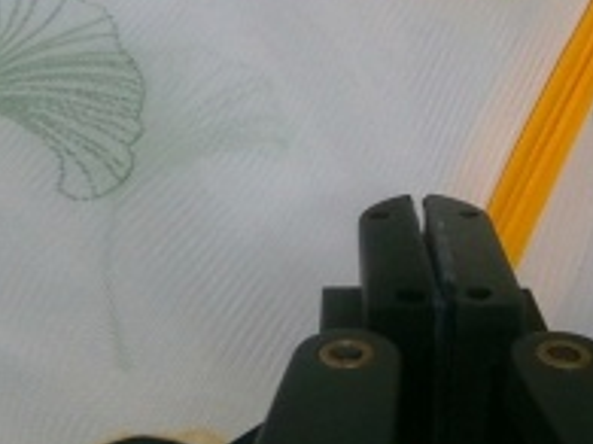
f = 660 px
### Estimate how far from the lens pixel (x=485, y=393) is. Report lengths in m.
0.074 meters.

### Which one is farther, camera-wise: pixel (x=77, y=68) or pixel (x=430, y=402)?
Pixel (x=77, y=68).

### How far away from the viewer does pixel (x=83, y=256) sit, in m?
0.116 meters.

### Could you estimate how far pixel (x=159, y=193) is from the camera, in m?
0.120 meters.

